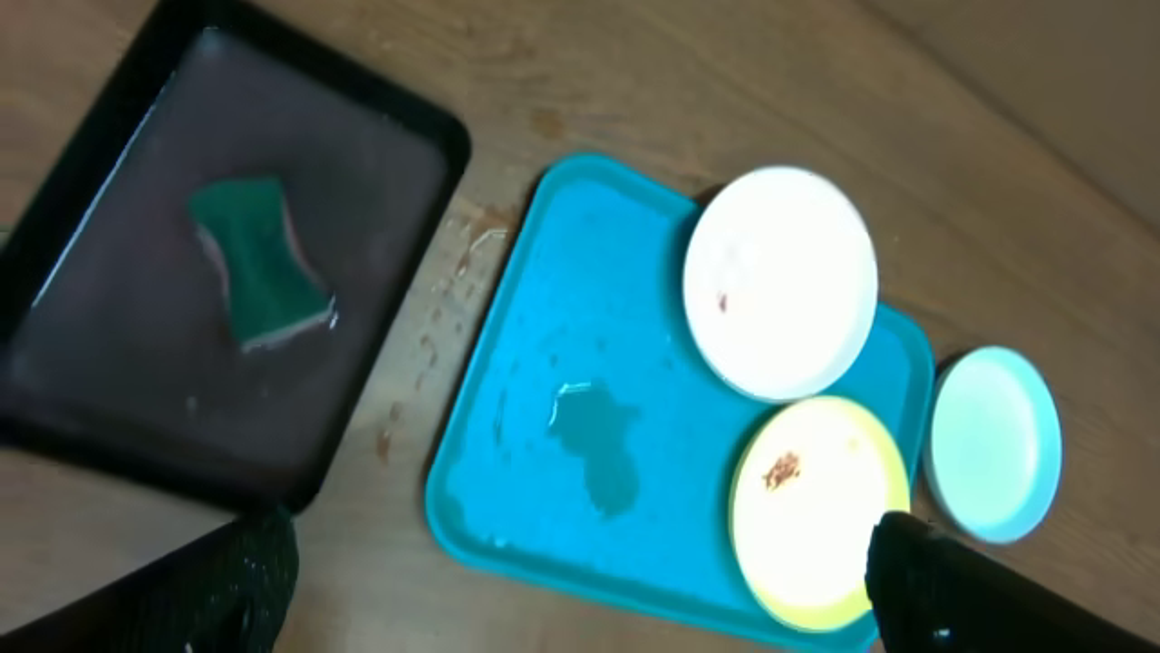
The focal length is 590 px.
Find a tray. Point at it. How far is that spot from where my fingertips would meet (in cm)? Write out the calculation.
Where the fingertips would meet: at (576, 536), depth ≈ 9.5 cm
Tray: at (138, 398), depth ≈ 33.1 cm
Forward = object depth - fingertip depth = 33.1 - 9.5 = 23.6 cm
Right of the fingertips ≈ -25.1 cm
Down from the fingertips ≈ 0.6 cm
Straight-line distance = sqrt(forward^2 + right^2 + down^2) = sqrt(23.6^2 + (-25.1)^2 + 0.6^2) = 34.5 cm
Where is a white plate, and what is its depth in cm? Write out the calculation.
Pixel: (780, 262)
Edge pixels: (780, 167), (780, 399)
Apparent size = 399 - 167 = 232 px
Physical size ≈ 18.9 cm
Depth = focal length * physical size / apparent size = 590 * 18.9 / 232 = 48.1 cm
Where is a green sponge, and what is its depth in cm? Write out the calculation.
Pixel: (280, 302)
Edge pixels: (222, 181), (292, 335)
Apparent size = sqrt((292 - 222)^2 + (335 - 181)^2) = 169 px
Physical size ≈ 9.6 cm
Depth = focal length * physical size / apparent size = 590 * 9.6 / 169 = 33.5 cm
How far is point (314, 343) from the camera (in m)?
0.368
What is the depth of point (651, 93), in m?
0.477
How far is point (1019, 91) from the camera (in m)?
0.605
